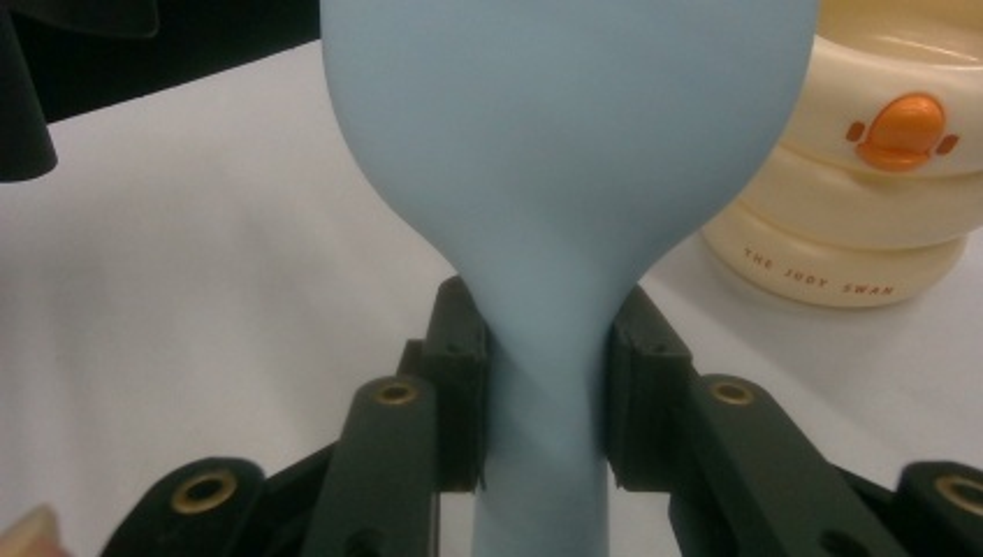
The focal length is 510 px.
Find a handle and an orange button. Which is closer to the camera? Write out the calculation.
Handle: pixel (541, 407), depth ~ 8.1 cm
Orange button: pixel (905, 128), depth ~ 14.3 cm
Compare the depths: 8.1 < 14.3
Closer to the camera: handle
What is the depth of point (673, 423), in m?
0.073
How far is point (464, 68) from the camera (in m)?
0.065
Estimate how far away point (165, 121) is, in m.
0.347
